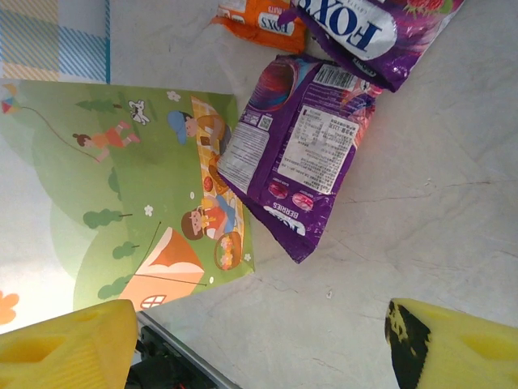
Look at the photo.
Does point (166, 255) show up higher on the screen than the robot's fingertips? yes
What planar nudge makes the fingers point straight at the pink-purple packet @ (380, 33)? right 8.6 centimeters, up 7.7 centimeters
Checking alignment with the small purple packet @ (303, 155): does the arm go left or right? right
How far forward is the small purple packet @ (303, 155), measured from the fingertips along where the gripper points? 18.1 centimeters
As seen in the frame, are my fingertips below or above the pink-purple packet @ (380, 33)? below
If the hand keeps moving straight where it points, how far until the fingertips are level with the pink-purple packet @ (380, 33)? 18.2 centimeters
